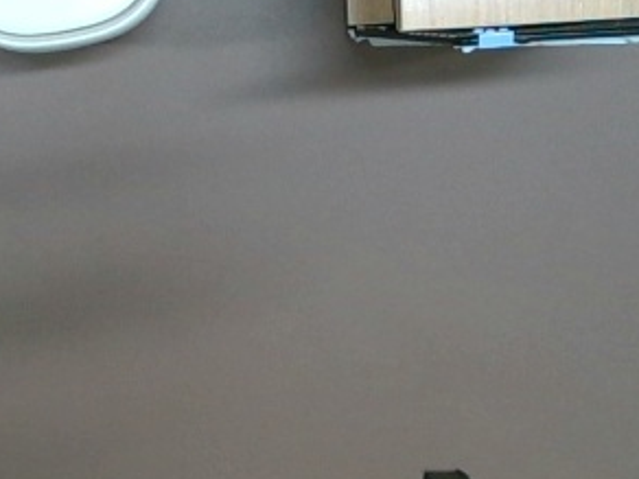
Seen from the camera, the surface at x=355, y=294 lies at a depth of 0.66 m.
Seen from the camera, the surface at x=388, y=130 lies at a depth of 0.63 m.
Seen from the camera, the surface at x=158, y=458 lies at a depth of 0.67 m.
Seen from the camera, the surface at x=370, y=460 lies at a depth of 0.69 m.
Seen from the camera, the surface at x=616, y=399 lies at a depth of 0.71 m.
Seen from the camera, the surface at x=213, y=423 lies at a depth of 0.67 m.
